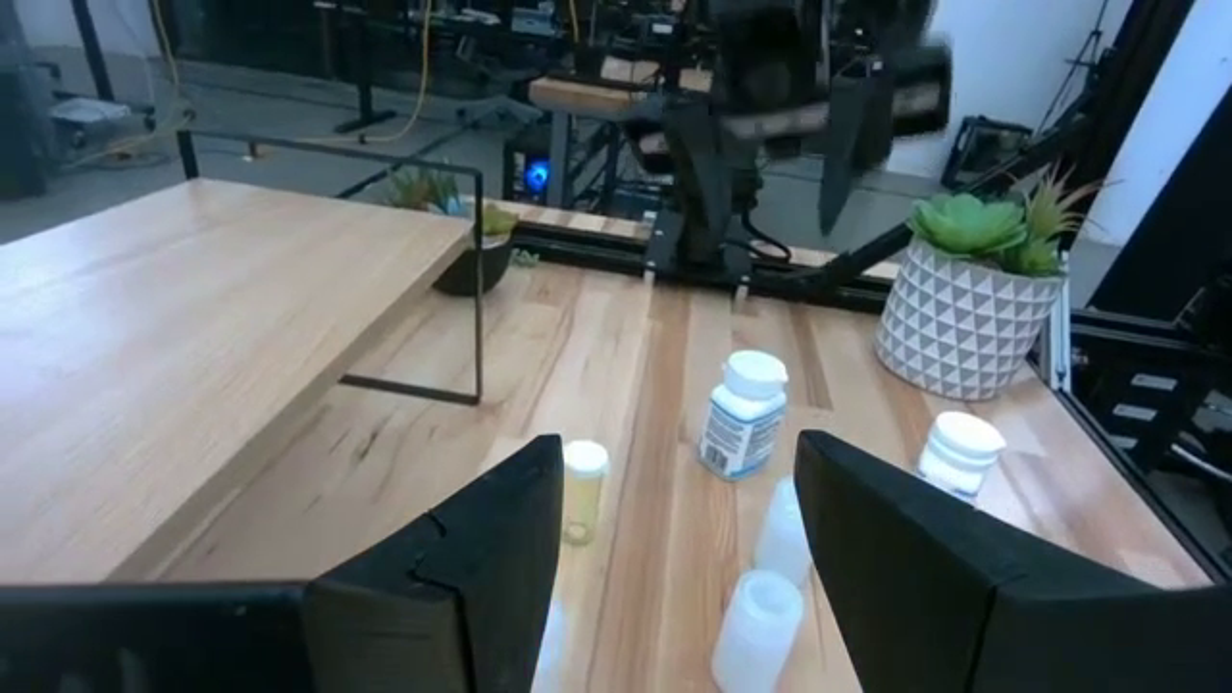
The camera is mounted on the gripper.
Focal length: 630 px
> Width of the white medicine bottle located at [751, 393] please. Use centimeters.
5.2 cm
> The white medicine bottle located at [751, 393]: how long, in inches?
3.6 in
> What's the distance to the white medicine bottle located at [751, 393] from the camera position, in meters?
0.414 m
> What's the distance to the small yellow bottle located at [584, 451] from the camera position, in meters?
0.356 m
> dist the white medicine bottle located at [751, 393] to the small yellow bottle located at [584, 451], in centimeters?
12.5 cm
